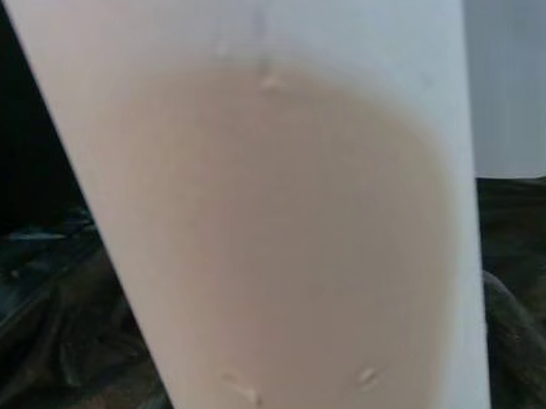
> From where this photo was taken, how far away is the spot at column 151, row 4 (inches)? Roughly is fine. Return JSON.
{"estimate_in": 2}
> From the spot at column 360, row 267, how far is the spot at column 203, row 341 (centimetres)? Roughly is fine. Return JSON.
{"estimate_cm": 2}
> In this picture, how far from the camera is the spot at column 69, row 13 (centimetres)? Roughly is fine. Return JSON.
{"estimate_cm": 5}
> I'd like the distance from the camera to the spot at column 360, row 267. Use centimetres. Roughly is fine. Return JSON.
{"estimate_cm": 5}
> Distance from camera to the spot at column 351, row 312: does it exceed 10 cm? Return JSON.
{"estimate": false}
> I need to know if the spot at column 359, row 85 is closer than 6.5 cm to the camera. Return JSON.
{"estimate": true}
